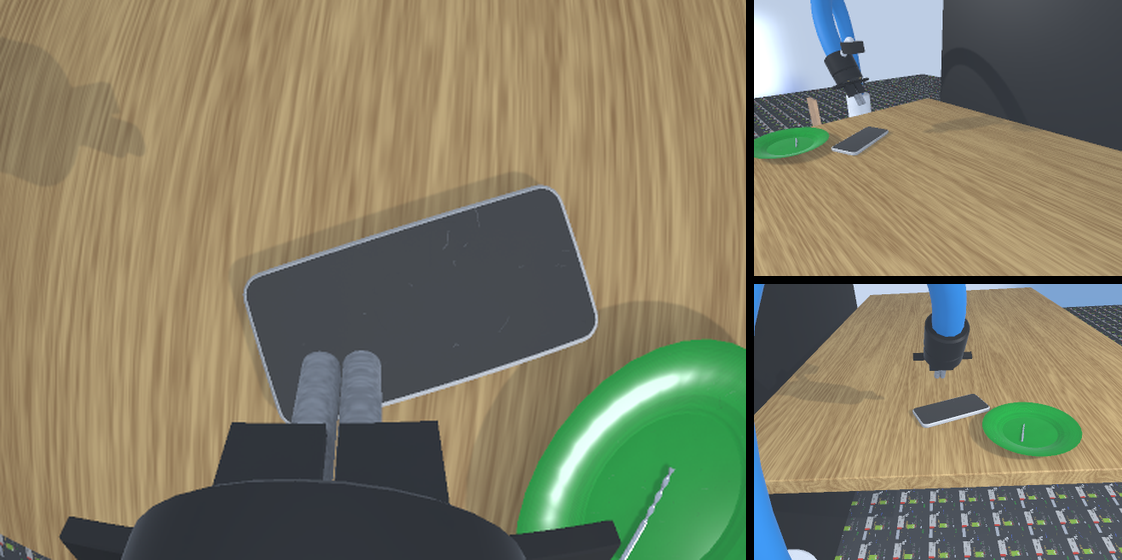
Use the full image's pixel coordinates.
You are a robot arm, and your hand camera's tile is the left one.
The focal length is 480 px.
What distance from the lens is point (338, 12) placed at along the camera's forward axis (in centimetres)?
21.7

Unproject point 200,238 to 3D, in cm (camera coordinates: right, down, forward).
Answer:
(-8.2, -2.0, 21.6)

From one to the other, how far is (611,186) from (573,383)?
93 millimetres

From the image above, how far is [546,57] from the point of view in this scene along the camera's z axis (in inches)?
8.16

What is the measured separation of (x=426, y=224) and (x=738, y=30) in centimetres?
23.2

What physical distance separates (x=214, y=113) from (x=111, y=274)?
97mm

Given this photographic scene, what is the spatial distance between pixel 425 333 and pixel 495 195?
0.226ft

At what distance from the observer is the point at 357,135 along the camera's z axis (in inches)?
8.37

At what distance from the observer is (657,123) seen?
201mm

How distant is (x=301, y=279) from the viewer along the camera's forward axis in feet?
0.665

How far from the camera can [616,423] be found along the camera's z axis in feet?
0.611

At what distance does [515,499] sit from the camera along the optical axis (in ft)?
0.650

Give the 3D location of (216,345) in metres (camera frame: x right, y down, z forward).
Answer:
(-0.073, 0.030, 0.213)

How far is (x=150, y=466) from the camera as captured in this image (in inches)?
8.38
